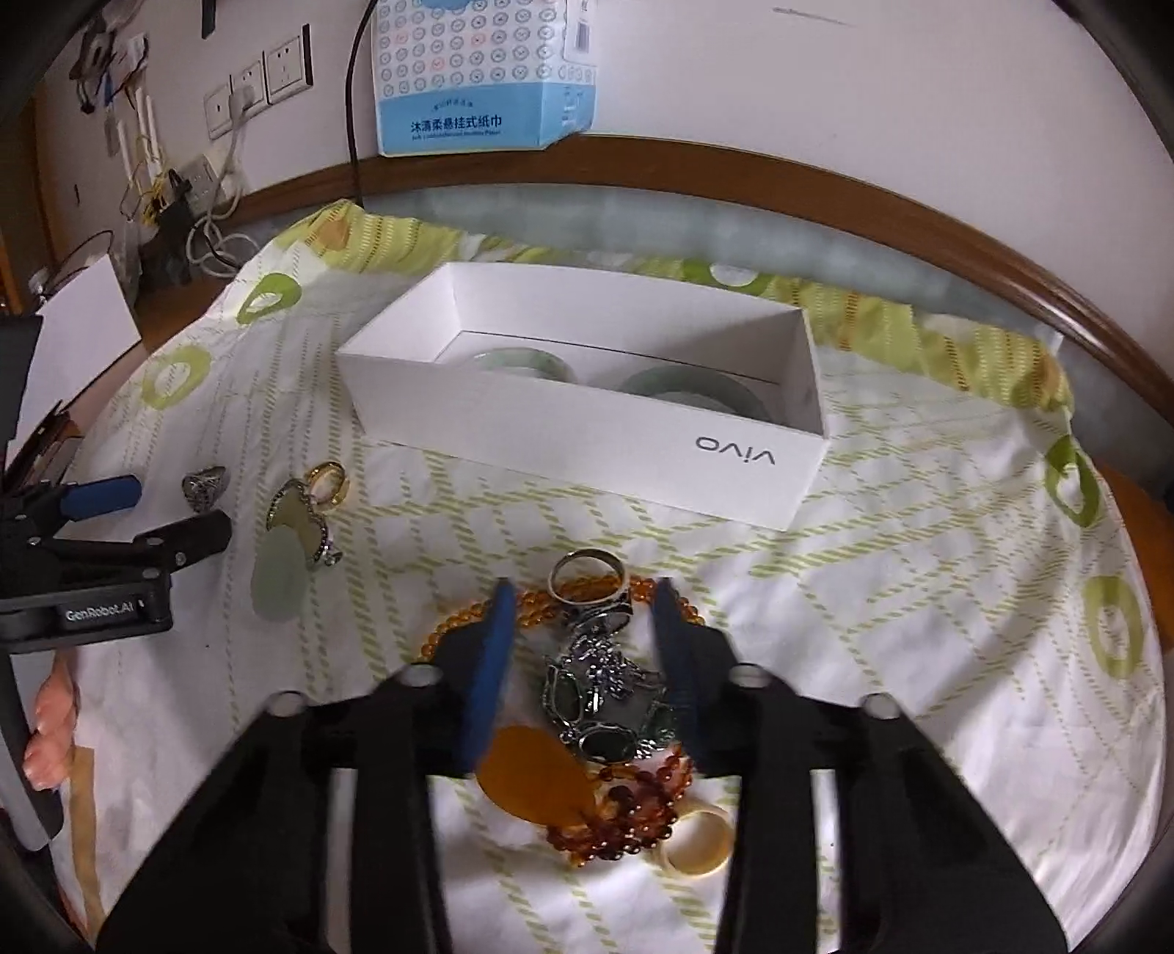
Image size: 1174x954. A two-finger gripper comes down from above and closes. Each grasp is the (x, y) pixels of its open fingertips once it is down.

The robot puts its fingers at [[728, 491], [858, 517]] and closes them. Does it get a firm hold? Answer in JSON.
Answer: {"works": false, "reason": "finger_hits_object"}

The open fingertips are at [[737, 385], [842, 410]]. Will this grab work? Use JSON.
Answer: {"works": true}

